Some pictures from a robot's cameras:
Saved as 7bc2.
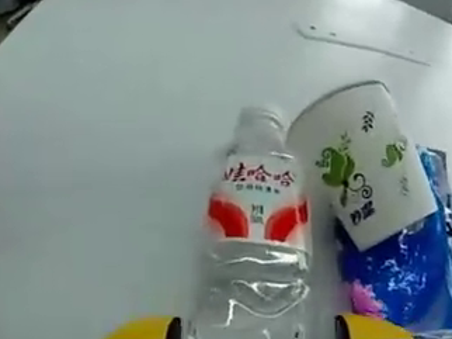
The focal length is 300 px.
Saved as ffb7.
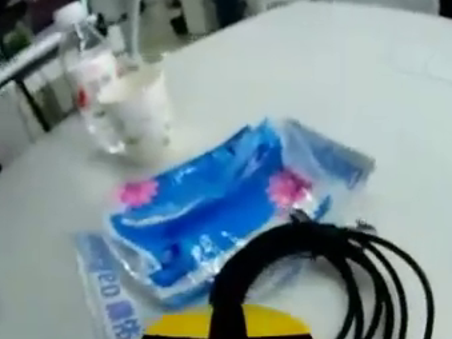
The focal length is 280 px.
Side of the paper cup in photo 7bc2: right.
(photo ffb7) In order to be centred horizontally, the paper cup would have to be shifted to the right.
